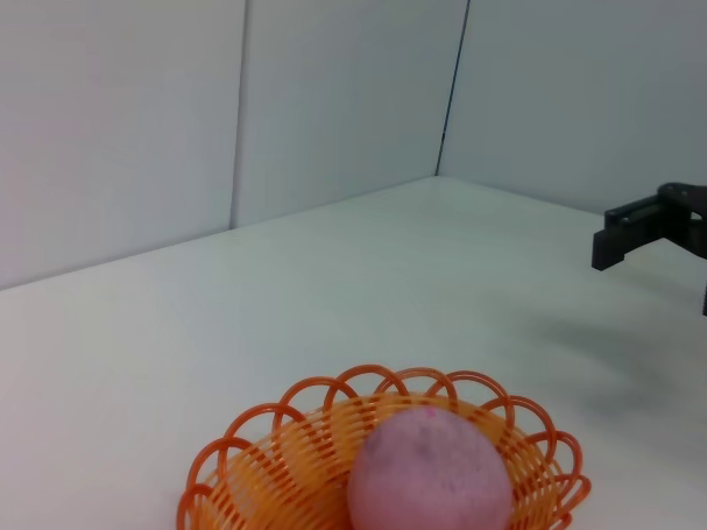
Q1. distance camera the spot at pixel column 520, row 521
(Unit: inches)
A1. 11.0 inches.

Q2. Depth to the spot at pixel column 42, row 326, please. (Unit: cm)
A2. 41.1 centimeters.

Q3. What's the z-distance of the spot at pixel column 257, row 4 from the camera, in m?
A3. 0.537 meters.

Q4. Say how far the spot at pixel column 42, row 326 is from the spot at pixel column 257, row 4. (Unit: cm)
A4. 28.5 centimeters.

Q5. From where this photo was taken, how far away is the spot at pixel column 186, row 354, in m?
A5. 0.401 meters.

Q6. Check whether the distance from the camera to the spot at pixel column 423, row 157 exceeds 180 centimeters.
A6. No.

